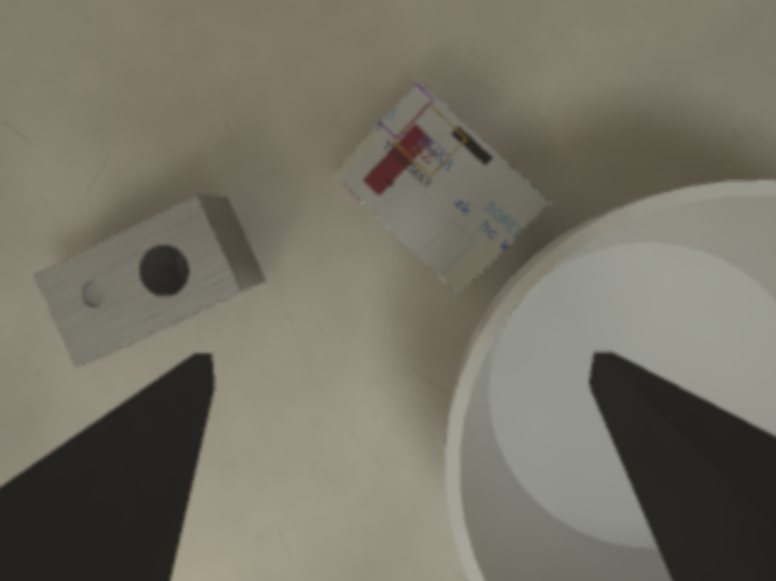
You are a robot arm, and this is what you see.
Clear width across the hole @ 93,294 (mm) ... 10
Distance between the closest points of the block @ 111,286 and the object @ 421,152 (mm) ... 44
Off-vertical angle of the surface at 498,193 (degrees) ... 90
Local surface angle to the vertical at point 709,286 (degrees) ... 90
